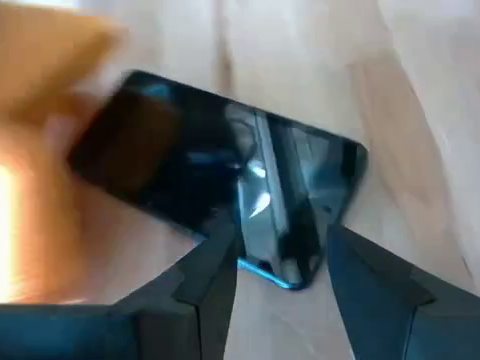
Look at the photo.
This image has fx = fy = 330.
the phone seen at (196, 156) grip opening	72 millimetres
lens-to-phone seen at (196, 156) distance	167 millimetres
